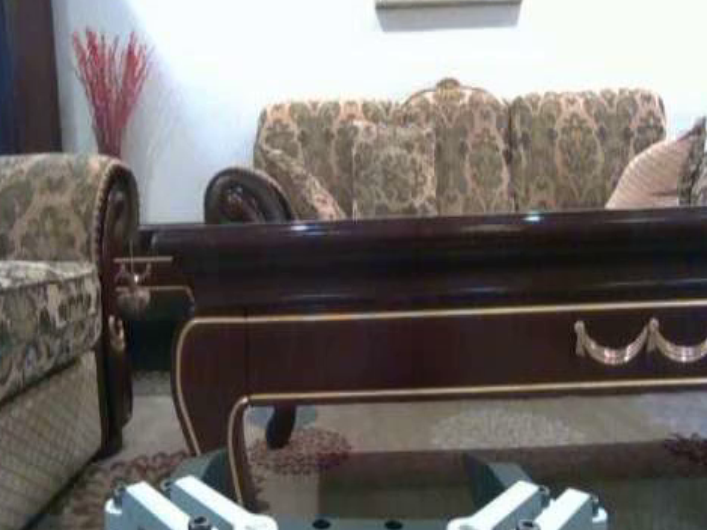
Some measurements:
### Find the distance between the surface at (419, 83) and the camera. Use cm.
275

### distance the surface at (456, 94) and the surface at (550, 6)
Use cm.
68

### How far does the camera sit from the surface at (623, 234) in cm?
73

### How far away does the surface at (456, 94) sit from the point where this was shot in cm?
257

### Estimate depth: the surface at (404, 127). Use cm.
242

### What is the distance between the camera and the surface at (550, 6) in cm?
274

